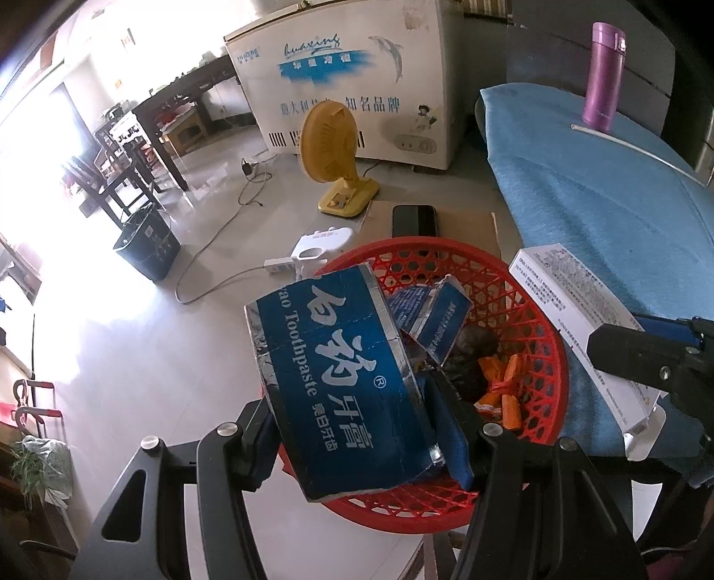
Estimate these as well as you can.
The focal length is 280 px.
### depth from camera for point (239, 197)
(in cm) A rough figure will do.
135 cm

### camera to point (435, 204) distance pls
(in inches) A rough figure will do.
41 in

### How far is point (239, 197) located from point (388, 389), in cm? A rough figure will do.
157 cm

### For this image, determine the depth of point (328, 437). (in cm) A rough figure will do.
8 cm

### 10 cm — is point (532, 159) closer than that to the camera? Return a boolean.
False

